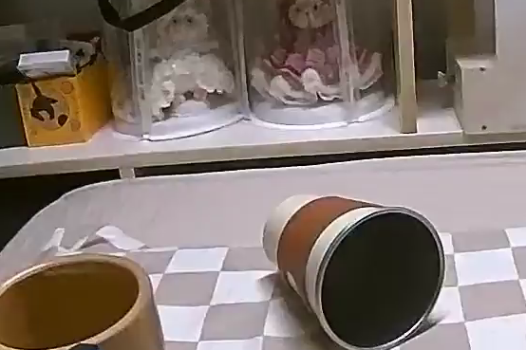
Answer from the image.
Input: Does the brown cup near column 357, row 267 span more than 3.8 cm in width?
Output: Yes.
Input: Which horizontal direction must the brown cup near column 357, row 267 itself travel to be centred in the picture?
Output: Left.
